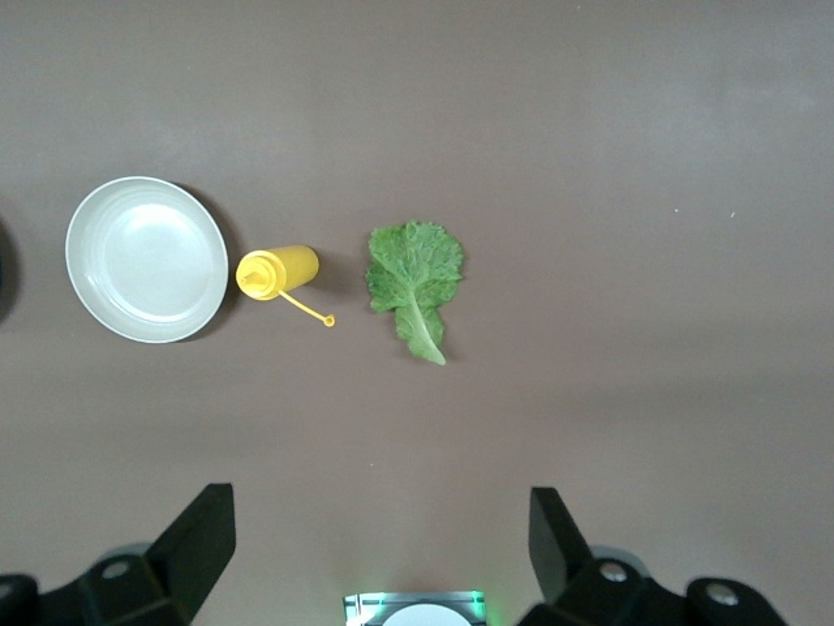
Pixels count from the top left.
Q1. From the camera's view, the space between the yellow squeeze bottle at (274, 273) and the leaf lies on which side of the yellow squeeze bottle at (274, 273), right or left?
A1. Right.

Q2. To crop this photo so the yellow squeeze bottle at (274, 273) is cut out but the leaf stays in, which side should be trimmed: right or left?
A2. Left.

